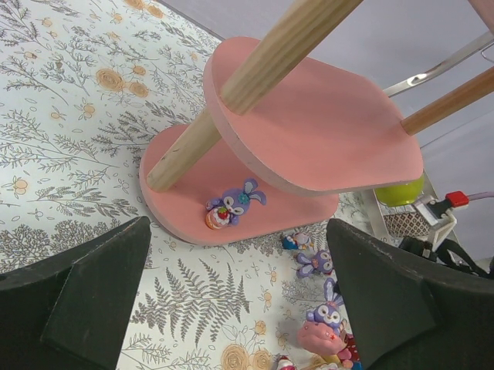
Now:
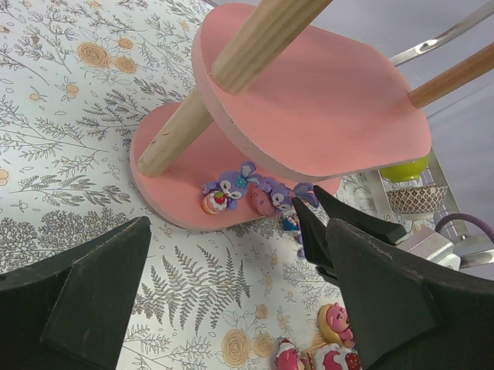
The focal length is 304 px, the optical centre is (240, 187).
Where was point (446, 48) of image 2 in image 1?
[435, 81]
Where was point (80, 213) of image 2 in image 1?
[91, 223]
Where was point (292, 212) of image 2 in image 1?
[292, 231]
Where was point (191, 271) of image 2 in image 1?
[192, 284]
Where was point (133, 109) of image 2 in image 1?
[143, 129]
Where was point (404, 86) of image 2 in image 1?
[397, 115]
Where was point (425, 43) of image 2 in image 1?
[416, 77]
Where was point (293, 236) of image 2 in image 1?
[292, 255]
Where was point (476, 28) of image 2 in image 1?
[463, 65]
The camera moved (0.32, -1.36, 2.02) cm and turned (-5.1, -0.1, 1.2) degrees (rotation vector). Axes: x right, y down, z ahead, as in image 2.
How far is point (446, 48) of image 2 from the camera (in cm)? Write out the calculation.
In image 1: (435, 81)
Lens distortion: small
Without the rotation = (435, 81) rotated by (5.1, 0.1, -1.2) degrees = (440, 45)
Shift in x = 440 - 446 = -6 px, too small to triangulate
Depth: about 70.7 cm
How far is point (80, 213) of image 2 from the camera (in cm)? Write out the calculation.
In image 1: (91, 223)
Lens distortion: small
Without the rotation = (91, 223) rotated by (5.1, 0.1, -1.2) degrees = (93, 199)
Shift in y = 199 - 213 = -14 px
Pixels from centre = 199 - 187 = 12 px
Depth = (focal length * move down - pixels from centre * move ahead) / shift = (304 * (-1.36) - 12 * 2.02) / (-14) = (-413.44 - 24.24) / (-14) = -437.68 / (-14) = 31.3 cm
